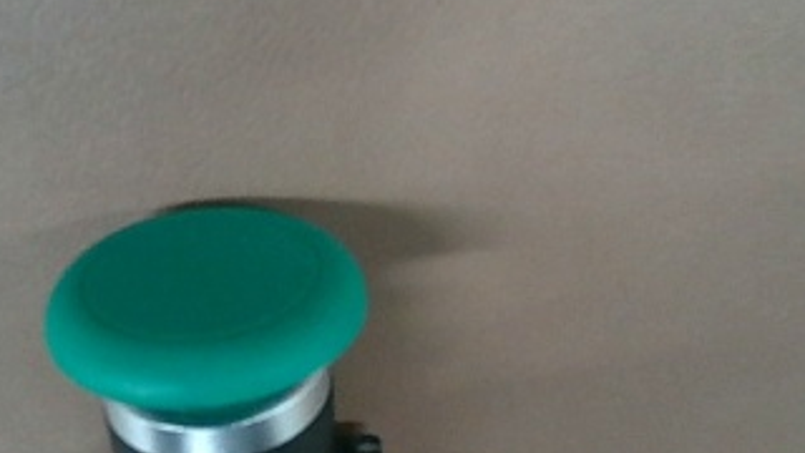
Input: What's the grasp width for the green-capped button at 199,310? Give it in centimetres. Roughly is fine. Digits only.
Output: 4
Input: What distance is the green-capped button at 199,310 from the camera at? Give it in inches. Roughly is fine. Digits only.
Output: 4
